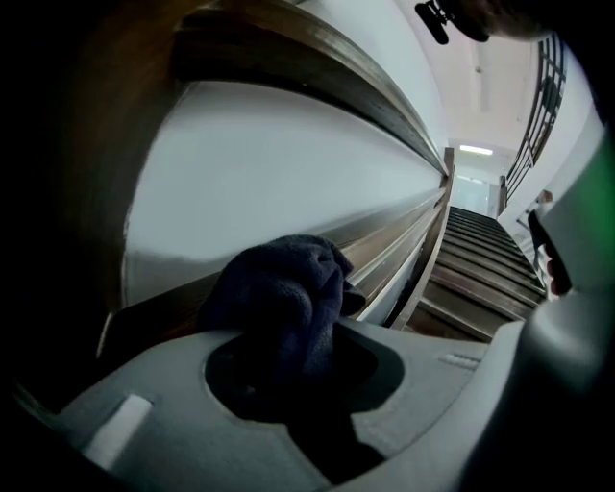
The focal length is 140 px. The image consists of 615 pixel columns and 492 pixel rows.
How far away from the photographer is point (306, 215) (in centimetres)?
19.2

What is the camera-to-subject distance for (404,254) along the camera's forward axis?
1.467 ft

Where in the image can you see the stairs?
(480, 264)

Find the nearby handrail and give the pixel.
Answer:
[289, 43]

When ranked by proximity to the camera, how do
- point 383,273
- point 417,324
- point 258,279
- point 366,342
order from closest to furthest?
point 366,342 → point 258,279 → point 383,273 → point 417,324

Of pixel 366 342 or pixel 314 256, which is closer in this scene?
pixel 366 342

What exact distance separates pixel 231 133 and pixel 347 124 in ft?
0.577

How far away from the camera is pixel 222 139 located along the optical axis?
0.101 metres

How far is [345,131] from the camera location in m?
0.186

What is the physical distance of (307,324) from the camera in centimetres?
7.9

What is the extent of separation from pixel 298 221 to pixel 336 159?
0.364 feet

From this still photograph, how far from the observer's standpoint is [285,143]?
140 mm

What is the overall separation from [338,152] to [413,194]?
1.577 feet

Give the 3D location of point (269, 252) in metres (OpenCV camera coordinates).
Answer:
(-0.024, 0.005, 0.090)

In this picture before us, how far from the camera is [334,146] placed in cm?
18.4

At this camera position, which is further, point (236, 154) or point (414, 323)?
point (414, 323)

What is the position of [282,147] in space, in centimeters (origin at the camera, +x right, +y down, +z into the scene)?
(-2.8, -10.6, 13.9)

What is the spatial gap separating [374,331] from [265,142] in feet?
0.598

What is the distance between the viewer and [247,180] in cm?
13.0
